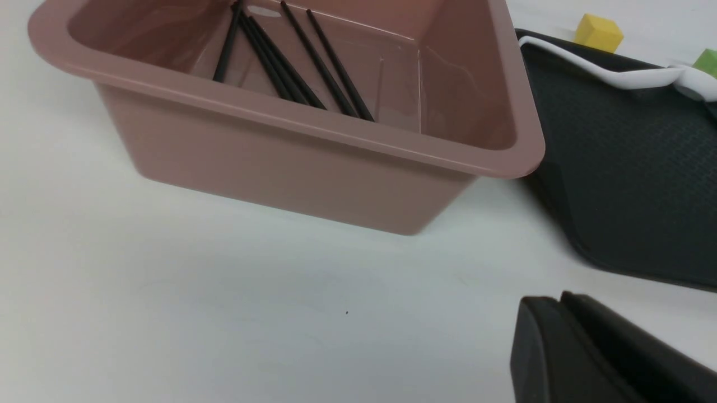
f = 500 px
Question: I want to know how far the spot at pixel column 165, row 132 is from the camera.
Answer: The spot at pixel column 165, row 132 sits 23.6 centimeters from the camera.

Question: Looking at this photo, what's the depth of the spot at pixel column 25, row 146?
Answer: The distance between the camera and the spot at pixel column 25, row 146 comes out to 27.5 centimeters.

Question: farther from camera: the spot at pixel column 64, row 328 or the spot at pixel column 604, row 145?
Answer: When the spot at pixel column 64, row 328 and the spot at pixel column 604, row 145 are compared by camera distance, the farther is the spot at pixel column 604, row 145.

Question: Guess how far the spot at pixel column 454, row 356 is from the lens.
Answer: The distance from the camera to the spot at pixel column 454, row 356 is 25.2 centimeters.

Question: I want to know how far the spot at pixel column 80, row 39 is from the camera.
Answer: The distance between the lens and the spot at pixel column 80, row 39 is 21.8 centimeters.

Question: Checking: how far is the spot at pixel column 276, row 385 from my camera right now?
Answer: The distance between the lens and the spot at pixel column 276, row 385 is 22.0 centimeters.

